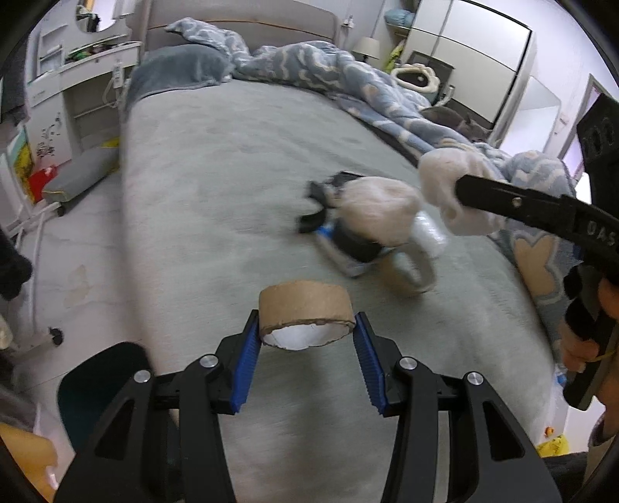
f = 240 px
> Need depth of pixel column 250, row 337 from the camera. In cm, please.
Roughly 9.3 cm.
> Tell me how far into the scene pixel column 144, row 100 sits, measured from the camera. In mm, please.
Pixel column 144, row 100 sits about 483 mm away.
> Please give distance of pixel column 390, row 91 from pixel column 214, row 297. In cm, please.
Roughly 66.6 cm.
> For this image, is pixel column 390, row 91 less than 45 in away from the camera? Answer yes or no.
Yes
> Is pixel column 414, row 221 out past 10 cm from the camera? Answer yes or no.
Yes
